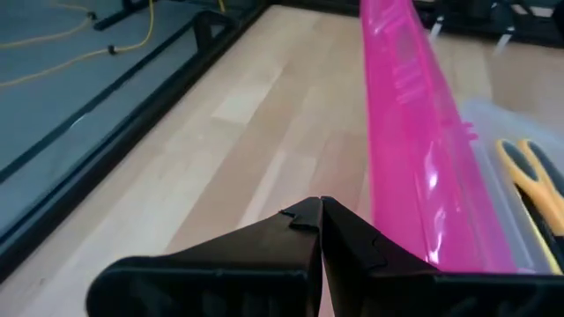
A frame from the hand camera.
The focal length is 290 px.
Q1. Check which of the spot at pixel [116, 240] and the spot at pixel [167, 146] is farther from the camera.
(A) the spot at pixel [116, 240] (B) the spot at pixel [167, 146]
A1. (B)

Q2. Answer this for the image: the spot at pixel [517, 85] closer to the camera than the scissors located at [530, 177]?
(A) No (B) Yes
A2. (A)

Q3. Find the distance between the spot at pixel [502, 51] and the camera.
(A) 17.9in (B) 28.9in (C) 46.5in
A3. (A)

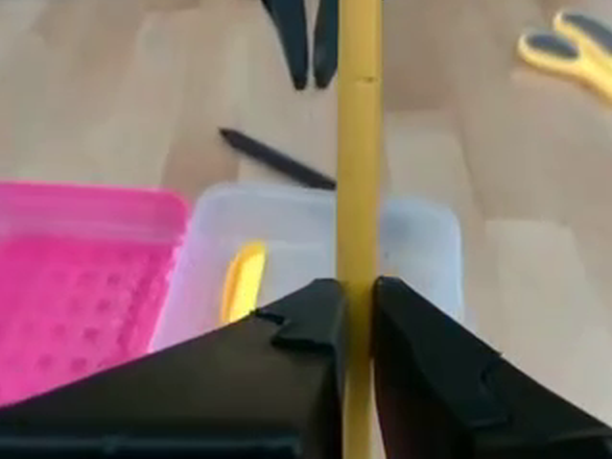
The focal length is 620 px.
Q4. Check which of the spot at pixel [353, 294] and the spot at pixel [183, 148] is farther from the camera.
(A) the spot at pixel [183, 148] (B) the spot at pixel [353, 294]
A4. (A)

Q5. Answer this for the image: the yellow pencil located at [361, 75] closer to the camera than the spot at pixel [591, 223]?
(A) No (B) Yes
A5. (B)

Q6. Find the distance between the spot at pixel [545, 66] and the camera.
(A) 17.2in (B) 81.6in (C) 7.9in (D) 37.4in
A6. (A)

